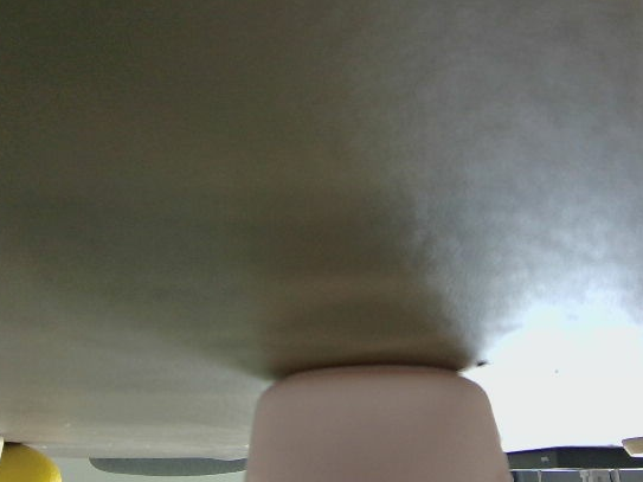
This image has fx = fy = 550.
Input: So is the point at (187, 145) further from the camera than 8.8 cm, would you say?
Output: No
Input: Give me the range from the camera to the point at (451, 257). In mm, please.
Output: 65 mm
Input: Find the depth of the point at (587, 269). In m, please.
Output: 0.07 m
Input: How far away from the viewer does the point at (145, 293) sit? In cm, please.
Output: 8 cm
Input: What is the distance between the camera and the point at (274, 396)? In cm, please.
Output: 12 cm
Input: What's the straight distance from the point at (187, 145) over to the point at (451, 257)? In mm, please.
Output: 34 mm
